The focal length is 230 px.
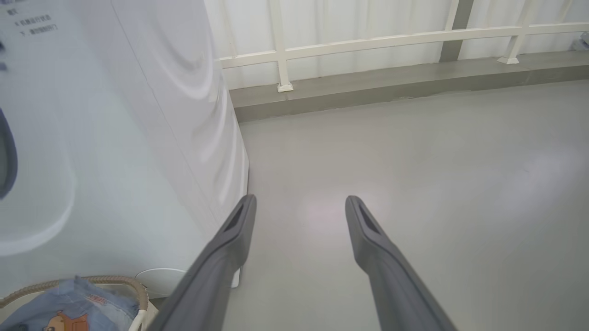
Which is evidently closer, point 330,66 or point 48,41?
point 48,41

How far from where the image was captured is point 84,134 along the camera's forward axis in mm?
206

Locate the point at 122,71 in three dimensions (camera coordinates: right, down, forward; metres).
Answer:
(-0.150, -0.098, 0.193)

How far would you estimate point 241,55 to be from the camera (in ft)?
3.333

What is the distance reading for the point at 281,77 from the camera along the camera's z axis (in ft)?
3.485

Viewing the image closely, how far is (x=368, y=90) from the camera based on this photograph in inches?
39.51

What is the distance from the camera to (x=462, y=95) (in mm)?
1003

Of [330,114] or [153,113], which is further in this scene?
[330,114]

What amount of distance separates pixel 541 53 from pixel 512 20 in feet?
1.030

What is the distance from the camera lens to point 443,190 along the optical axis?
600 millimetres

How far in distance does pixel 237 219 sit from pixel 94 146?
0.707 ft

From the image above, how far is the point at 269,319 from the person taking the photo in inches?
16.33

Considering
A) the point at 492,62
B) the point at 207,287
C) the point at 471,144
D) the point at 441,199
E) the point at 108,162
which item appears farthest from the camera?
the point at 492,62

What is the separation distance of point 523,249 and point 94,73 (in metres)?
0.738

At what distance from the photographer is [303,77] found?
1209 mm

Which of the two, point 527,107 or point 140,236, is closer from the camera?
point 140,236

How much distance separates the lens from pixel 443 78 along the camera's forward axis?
3.286ft

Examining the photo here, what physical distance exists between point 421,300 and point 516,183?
0.773 metres

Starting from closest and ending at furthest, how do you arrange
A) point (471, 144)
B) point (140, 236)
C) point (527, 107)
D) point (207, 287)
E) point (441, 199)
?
point (207, 287)
point (140, 236)
point (441, 199)
point (471, 144)
point (527, 107)

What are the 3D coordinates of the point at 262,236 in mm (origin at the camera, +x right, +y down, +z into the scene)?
(-75, 130, 555)

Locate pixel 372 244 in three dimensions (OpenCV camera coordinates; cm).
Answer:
(2.9, 2.2, 8.1)

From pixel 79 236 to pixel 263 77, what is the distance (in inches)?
41.40

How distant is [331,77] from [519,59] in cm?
96.0
